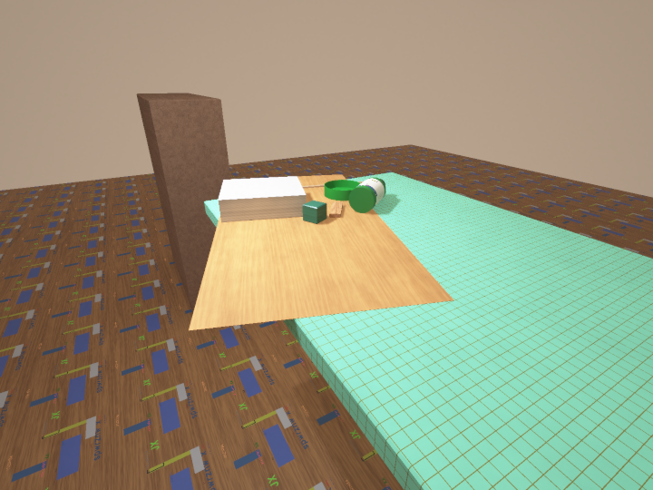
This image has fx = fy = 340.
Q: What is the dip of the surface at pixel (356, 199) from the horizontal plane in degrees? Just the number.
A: 90
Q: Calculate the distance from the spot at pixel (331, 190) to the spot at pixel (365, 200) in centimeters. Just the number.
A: 11.1
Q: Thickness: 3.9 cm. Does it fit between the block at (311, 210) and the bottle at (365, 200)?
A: yes
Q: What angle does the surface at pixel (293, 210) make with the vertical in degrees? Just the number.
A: 0
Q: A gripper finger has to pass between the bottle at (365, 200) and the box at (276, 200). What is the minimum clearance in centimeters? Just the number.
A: 8.8
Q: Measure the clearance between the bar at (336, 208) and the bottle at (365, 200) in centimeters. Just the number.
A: 1.7
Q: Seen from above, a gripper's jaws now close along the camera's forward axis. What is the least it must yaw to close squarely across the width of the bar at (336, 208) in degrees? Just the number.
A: 84
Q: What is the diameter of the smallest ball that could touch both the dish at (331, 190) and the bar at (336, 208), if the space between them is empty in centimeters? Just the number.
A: 3.2
